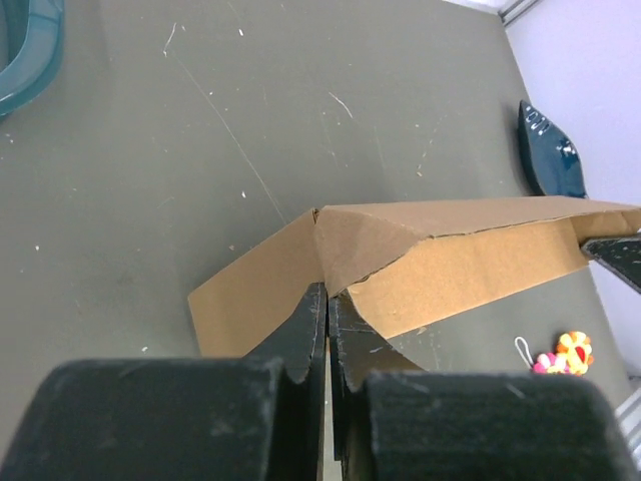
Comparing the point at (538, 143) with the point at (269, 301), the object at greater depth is the point at (538, 143).
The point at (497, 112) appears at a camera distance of 0.642 meters.
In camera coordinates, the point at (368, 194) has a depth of 0.456 meters.
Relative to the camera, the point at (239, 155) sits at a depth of 0.384 meters.
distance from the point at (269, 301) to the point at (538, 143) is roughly 0.612 meters
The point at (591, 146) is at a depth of 0.687 meters.
